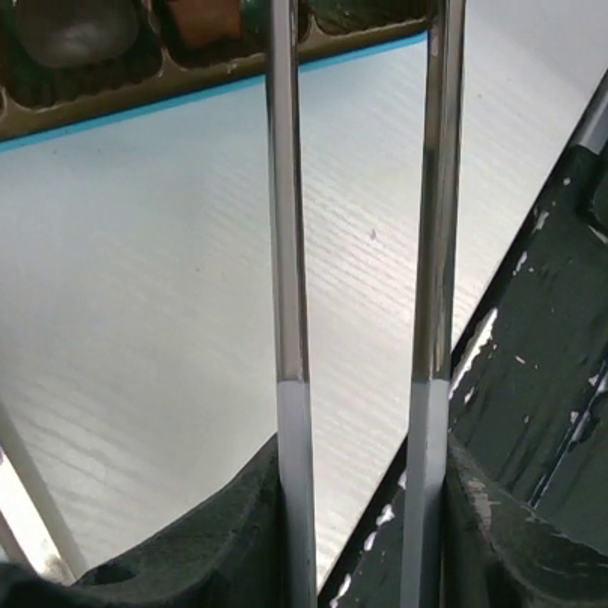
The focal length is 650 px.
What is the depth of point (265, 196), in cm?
23.9
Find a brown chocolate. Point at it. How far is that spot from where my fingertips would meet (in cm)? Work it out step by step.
Where the fingertips would meet: pixel (364, 445), depth ≈ 14.9 cm
Brown chocolate: pixel (72, 30), depth ≈ 15.2 cm
Ahead = object depth - fingertip depth = 15.2 - 14.9 = 0.3 cm
Right of the fingertips ≈ -6.9 cm
Down from the fingertips ≈ -9.7 cm
Straight-line distance = sqrt(ahead^2 + right^2 + down^2) = sqrt(0.3^2 + (-6.9)^2 + (-9.7)^2) = 11.9 cm
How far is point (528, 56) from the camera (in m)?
0.261
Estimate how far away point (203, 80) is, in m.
0.157
